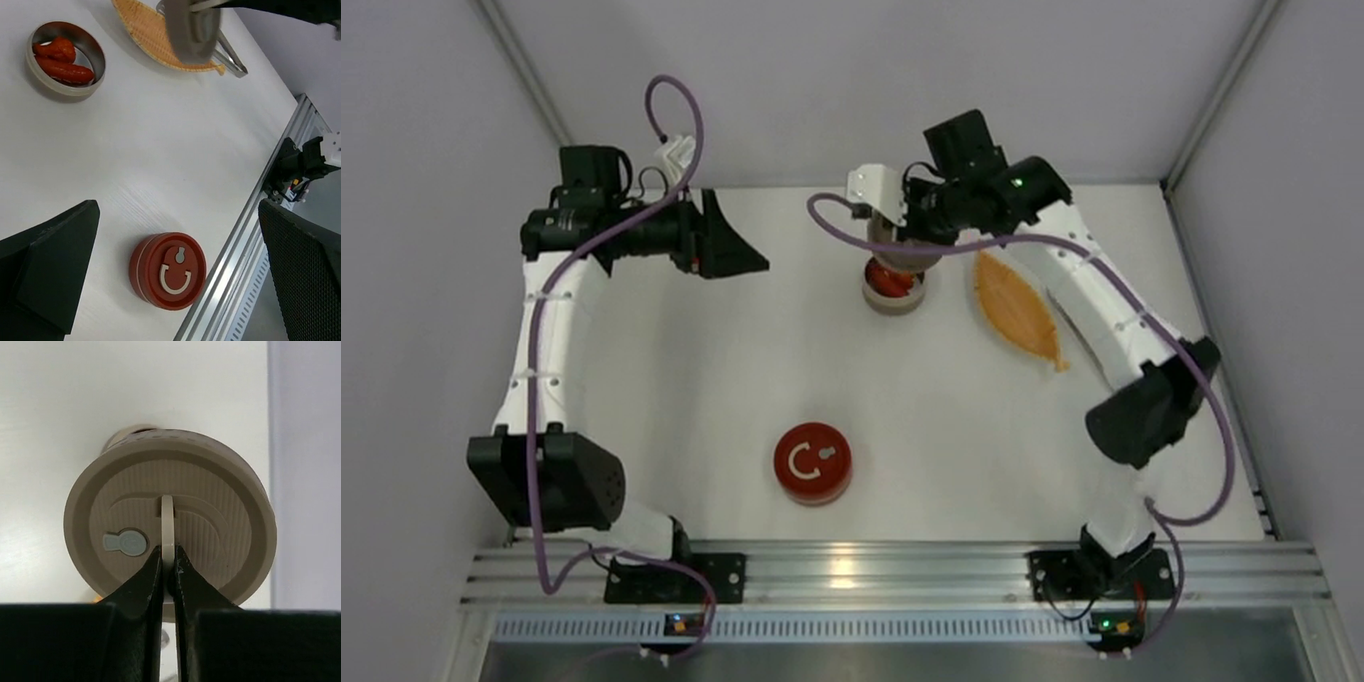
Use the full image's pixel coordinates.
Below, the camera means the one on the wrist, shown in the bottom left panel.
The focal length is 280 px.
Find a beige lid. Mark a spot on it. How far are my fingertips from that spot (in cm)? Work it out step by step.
Where the fingertips would meet: pixel (168, 551), depth ≈ 14.9 cm
Beige lid: pixel (232, 533), depth ≈ 14.7 cm
Ahead = object depth − fingertip depth = 14.7 − 14.9 = -0.2 cm
Right of the fingertips ≈ 3.4 cm
Down from the fingertips ≈ -1.0 cm
Total distance = √(ahead² + right² + down²) = √((-0.2)² + 3.4² + (-1.0)²) = 3.5 cm
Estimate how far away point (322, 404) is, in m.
0.418
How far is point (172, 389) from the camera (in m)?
0.404
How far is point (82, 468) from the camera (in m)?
0.368
